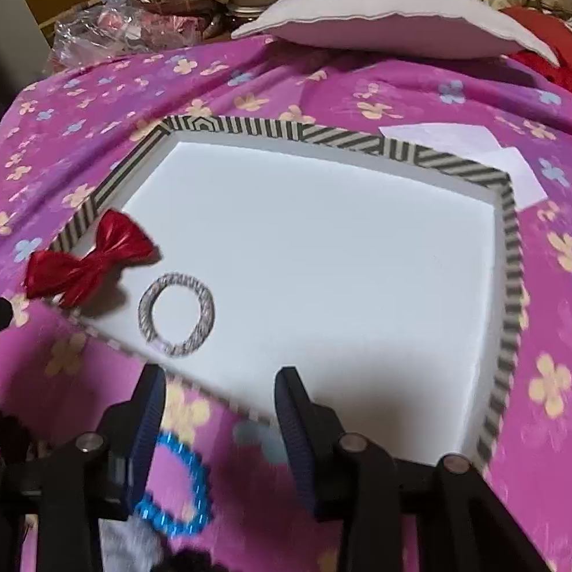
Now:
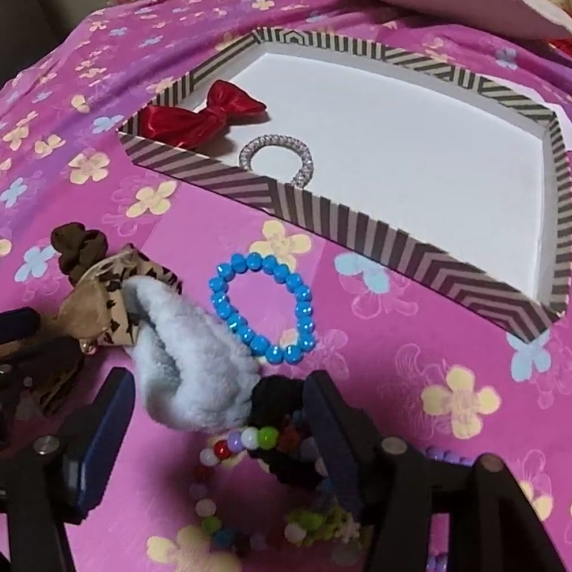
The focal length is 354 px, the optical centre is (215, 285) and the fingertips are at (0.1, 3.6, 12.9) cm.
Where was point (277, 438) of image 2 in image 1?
out of view
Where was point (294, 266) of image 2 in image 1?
[193, 439]
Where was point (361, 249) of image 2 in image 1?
[257, 422]
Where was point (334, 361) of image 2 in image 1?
[231, 532]
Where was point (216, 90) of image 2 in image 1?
[104, 226]
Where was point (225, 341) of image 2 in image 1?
[122, 532]
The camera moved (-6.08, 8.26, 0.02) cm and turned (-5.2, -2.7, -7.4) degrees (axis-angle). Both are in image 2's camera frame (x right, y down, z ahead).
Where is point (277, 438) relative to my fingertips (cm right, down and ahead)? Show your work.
Same point in image 1: out of view, so can't triangulate
Depth ≈ 13.2 cm
Right of the camera ≈ 2.5 cm
Down from the camera ≈ 6.2 cm
From the fingertips = (right, down, depth) - fingertips = (2.5, 6.2, 13.2) - (0.1, 3.6, 12.9) = (2.4, 2.6, 0.3) cm
Between the fingers? no
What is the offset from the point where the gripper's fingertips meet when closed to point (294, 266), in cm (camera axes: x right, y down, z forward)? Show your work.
Same point in image 1: (193, 439)
Lens distortion: too large to triangulate
Depth ≈ 20.4 cm
Right of the camera = (x - centre x) × depth / focal length = (294 - 215) × 20.4 / 354 = 4.6 cm
Down from the camera = (y - centre y) × depth / focal length = (266 - 285) × 20.4 / 354 = -1.1 cm
From the fingertips = (right, down, depth) - fingertips = (4.6, -1.1, 20.4) - (0.1, 3.6, 12.9) = (4.5, -4.7, 7.5) cm
Between the fingers? no
